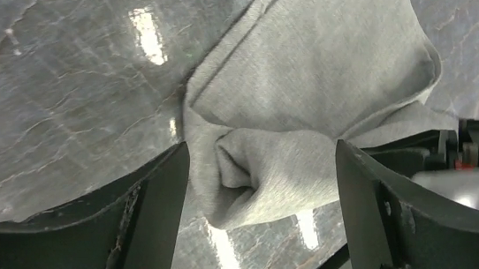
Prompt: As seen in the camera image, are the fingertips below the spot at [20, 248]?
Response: No

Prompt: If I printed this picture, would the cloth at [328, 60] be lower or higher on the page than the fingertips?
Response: Higher

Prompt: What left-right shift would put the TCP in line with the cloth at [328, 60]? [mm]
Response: Right by 50 mm

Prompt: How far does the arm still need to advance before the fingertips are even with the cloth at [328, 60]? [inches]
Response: 4.7 in

